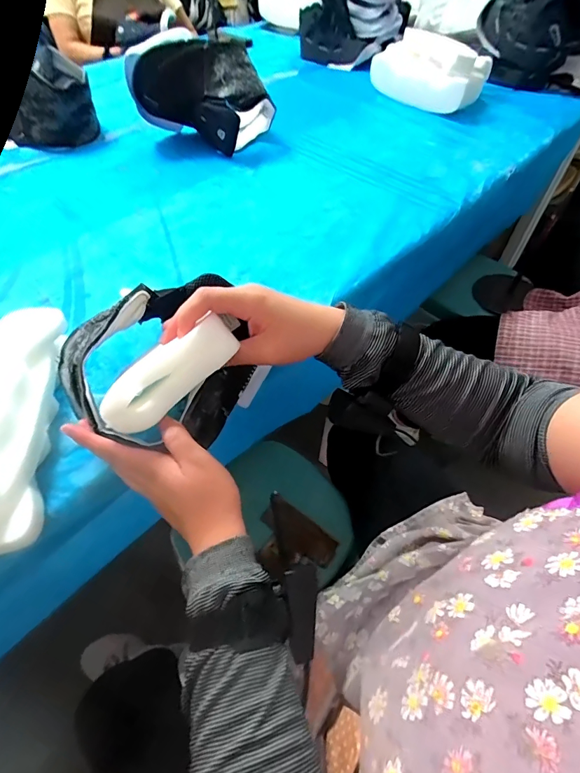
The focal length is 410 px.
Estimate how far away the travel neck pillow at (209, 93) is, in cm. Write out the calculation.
Endpoints: (130, 95), (269, 95)
Real span ≈ 29.1 cm
Span in the image = 269 − 130 = 139 px
Depth = focal length × real span / span in the image = 410 × 29.1 / 139 = 85.8 cm
